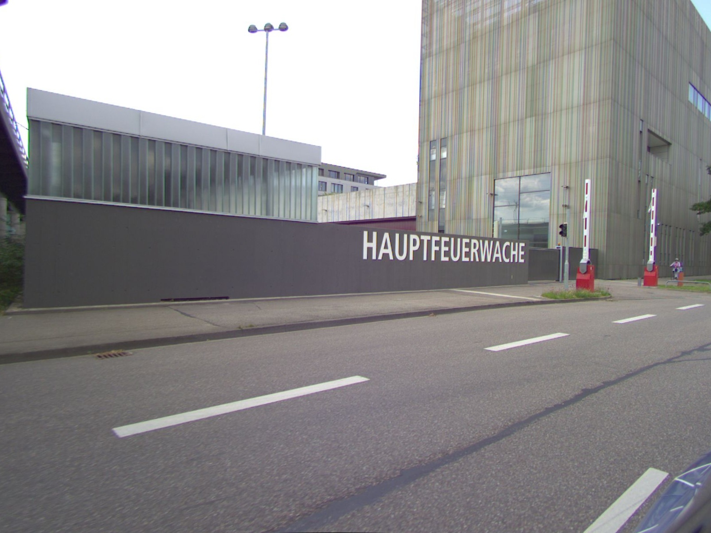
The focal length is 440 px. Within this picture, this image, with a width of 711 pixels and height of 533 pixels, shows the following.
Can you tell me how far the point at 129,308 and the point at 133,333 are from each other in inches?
127

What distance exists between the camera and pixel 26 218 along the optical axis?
374 inches

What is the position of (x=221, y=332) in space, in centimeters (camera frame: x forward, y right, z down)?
(829, -254, 121)

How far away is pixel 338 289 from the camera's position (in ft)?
51.4

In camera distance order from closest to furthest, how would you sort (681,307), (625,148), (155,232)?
(155,232) < (681,307) < (625,148)

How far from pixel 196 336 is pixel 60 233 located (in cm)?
486

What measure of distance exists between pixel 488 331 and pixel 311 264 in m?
6.88

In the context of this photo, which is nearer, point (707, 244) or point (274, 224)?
point (274, 224)

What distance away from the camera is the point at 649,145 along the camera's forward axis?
43.3 metres

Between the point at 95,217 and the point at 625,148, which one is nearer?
the point at 95,217

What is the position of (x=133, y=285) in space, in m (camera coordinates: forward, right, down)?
(11.09, -5.70, 0.47)

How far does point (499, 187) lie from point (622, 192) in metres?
9.27

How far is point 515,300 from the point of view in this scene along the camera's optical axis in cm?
1591

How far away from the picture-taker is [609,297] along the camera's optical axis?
19039 mm

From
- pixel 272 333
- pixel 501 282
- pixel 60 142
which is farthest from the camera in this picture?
pixel 501 282

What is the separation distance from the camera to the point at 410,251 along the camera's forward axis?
59.6 feet

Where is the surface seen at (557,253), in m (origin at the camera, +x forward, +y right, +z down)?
(28.41, 12.66, -0.79)

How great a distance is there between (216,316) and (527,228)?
3867 cm

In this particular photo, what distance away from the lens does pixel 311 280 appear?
14.8 meters

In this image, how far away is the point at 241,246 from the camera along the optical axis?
13081mm

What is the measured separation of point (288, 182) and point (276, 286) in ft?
10.7

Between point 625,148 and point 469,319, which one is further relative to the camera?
point 625,148

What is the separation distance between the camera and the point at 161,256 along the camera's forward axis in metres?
11.5
